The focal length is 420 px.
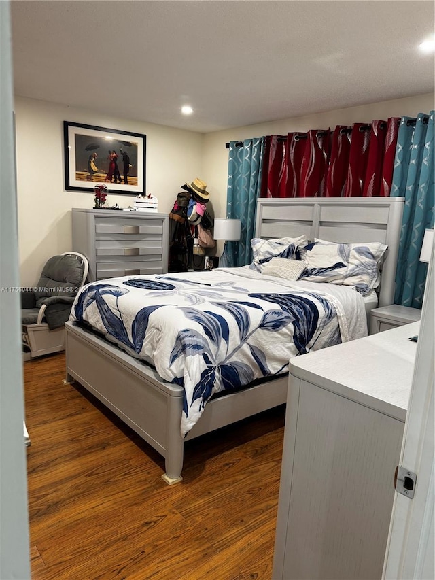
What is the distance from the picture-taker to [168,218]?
15.5ft

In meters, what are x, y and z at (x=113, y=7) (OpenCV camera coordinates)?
(-0.55, -1.49, 2.21)

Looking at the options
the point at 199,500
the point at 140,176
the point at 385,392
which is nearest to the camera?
the point at 385,392

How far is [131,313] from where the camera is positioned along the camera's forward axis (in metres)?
2.49

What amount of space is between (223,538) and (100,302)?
5.34ft

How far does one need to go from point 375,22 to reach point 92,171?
128 inches

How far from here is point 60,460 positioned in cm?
231

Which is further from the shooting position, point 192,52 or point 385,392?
point 192,52

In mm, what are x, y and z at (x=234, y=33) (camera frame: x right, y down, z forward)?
(98, -1507, 2455)

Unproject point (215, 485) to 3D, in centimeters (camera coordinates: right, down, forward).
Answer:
(-1, 101, 215)

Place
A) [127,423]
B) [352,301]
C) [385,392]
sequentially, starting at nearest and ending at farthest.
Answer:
1. [385,392]
2. [127,423]
3. [352,301]

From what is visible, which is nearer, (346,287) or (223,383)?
(223,383)

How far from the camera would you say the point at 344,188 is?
4.00 m

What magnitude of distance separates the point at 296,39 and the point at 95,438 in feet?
8.85

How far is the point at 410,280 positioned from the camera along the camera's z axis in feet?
11.4

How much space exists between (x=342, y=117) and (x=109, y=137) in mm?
2500

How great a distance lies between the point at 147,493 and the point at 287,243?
2.63m

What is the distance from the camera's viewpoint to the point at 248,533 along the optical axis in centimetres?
184

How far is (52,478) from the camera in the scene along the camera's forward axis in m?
2.16

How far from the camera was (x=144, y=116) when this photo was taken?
4.62 meters

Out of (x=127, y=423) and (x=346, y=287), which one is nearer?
(x=127, y=423)

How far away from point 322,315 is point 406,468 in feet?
6.98

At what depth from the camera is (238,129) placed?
5039mm
